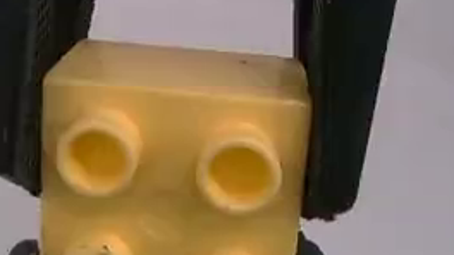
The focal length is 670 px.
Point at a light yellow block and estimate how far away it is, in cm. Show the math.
Pixel: (174, 147)
Edges: (43, 197), (298, 219)
Apparent size = √((298 - 43)² + (219 - 197)²) = 256 px
Real size ≈ 2.9 cm
Depth = focal length × real size / apparent size = 670 × 2.9 / 256 = 7.6 cm
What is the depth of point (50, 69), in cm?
8.3
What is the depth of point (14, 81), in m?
0.075
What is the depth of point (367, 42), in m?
0.072
